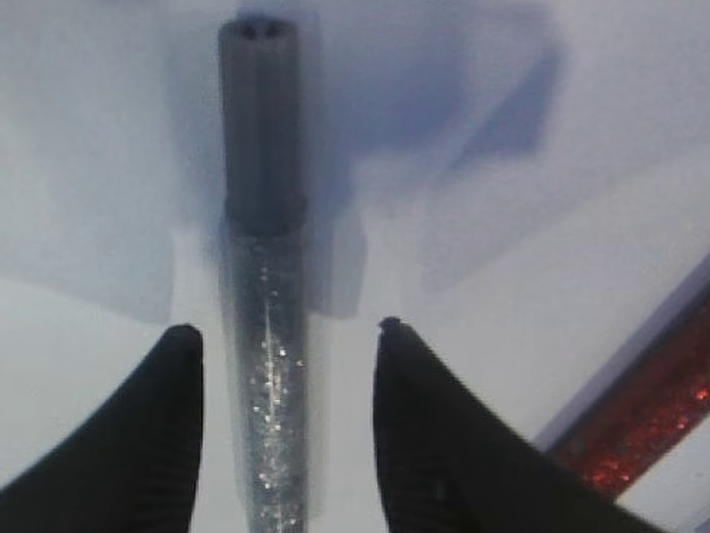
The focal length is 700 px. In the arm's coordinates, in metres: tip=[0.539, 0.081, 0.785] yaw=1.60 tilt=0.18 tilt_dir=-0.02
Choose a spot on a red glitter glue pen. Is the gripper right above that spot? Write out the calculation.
Red glitter glue pen: at (663, 400)
Spot straight below the gripper: (291, 324)
Error right in the picture ≈ 0.075 m
Error up in the picture ≈ -0.021 m
Picture right, in the arm's axes = (cos(yaw), sin(yaw)) = (cos(1.60), sin(1.60)) = (-0.029, 1.000)
Picture up, in the arm's axes = (-sin(yaw), cos(yaw)) = (-1.000, -0.029)
Move = error right × picture right + error up × picture up = 0.075 × (-0.029, 1.000) + (-0.021) × (-1.000, -0.029) = (0.019, 0.076) m
New position = tip + move = (0.539, 0.081) + (0.019, 0.076) = (0.558, 0.157) m
Distance to move = √(0.019² + 0.076²) = 0.078 m
Lined up (within 0.02 m)? 0.078 ≥ 0.02, so no
